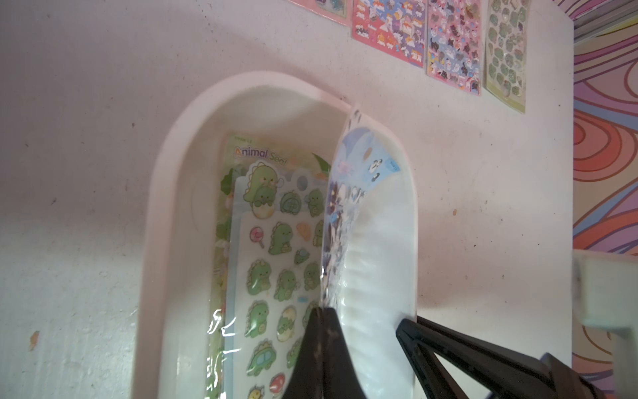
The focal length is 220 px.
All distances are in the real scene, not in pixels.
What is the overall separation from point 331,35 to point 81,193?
0.217 meters

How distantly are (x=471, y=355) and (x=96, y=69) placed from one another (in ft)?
0.929

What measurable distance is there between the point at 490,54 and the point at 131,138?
419mm

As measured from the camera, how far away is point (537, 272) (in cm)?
33.6

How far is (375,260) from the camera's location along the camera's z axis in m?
0.183

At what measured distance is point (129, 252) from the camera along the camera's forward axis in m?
0.140

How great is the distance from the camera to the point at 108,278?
5.35 inches

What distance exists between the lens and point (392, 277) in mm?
175

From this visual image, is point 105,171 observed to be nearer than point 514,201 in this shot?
Yes

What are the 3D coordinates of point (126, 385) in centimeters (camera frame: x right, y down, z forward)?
(-11.9, 10.9, 13.8)

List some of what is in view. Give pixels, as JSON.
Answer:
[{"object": "dinosaur sheet", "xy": [276, 269]}]

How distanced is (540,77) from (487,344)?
1.395 feet

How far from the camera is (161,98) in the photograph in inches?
5.93

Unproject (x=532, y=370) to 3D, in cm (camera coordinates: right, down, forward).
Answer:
(12.1, 9.3, 12.6)

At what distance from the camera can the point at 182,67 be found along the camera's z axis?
0.511 ft

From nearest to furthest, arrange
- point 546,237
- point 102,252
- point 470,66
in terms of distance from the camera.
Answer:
point 102,252, point 470,66, point 546,237

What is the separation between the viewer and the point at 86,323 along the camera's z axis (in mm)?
131

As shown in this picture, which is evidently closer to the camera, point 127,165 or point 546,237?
point 127,165
